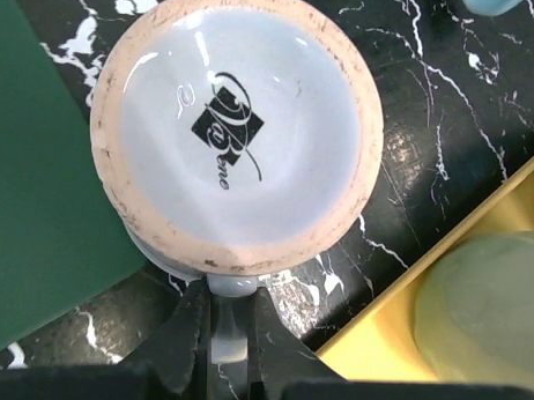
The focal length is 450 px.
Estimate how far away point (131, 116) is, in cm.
9.7
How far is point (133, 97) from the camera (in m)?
0.097
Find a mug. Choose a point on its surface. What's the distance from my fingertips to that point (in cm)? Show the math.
Where the fingertips would meet: at (233, 298), depth: about 14.9 cm
Mug: at (236, 119), depth: about 10.4 cm
Forward = object depth - fingertip depth = 10.4 - 14.9 = -4.5 cm
Right of the fingertips: about 0.1 cm
Down from the fingertips: about -4.7 cm
Distance = sqrt(forward^2 + right^2 + down^2) = sqrt((-4.5)^2 + 0.1^2 + (-4.7)^2) = 6.5 cm
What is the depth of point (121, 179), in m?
0.095
